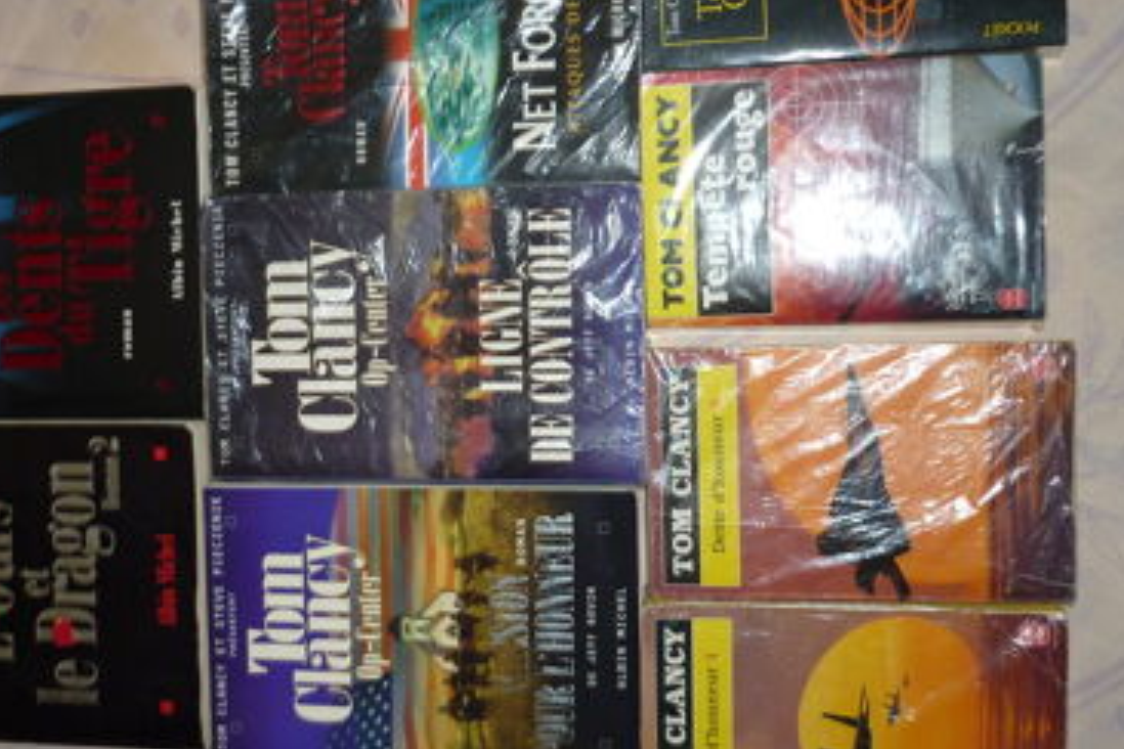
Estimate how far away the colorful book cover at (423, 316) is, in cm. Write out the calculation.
Endpoints: (205, 329), (644, 327)
True size ≈ 20.9 cm
Apparent size = √((644 − 205)² + (329 − 327)²) = 439 px
Focal length ≈ 1400 px
Distance from the camera = focal length × true size ÷ apparent size = 1400 × 20.9 ÷ 439 = 66.7 cm
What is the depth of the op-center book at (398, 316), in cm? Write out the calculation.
Endpoints: (207, 332), (644, 332)
True size ≈ 20.8 cm
Apparent size = 644 − 207 = 437 px
Distance from the camera = focal length × true size ÷ apparent size = 1400 × 20.8 ÷ 437 = 66.6 cm
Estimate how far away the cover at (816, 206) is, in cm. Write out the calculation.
Endpoints: (641, 196), (1045, 186)
True size ≈ 17.9 cm
Apparent size = √((1045 − 641)² + (196 − 186)²) = 404 px
Distance from the camera = focal length × true size ÷ apparent size = 1400 × 17.9 ÷ 404 = 62.0 cm
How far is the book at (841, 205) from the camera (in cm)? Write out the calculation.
Endpoints: (640, 195), (1044, 185)
True size ≈ 17.9 cm
Apparent size = √((1044 − 640)² + (195 − 185)²) = 404 px
Distance from the camera = focal length × true size ÷ apparent size = 1400 × 17.9 ÷ 404 = 62.0 cm
